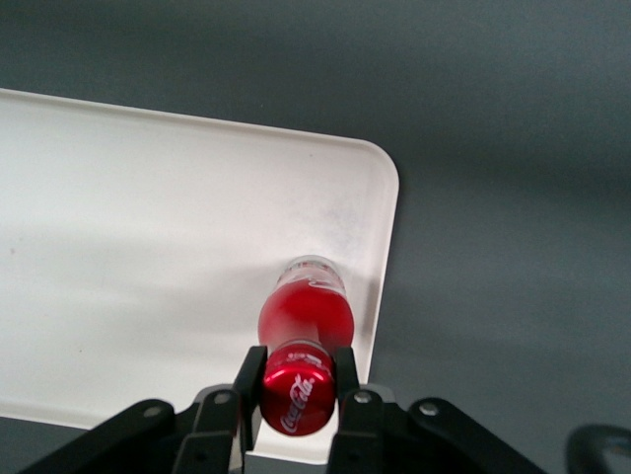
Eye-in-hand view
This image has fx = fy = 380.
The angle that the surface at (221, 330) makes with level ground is 0 degrees.
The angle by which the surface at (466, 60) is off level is 0 degrees.
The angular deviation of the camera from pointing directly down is 4 degrees.
